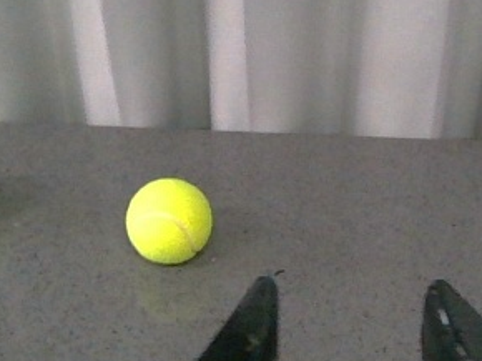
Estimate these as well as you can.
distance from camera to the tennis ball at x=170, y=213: 50 cm
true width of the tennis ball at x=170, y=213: 7 cm
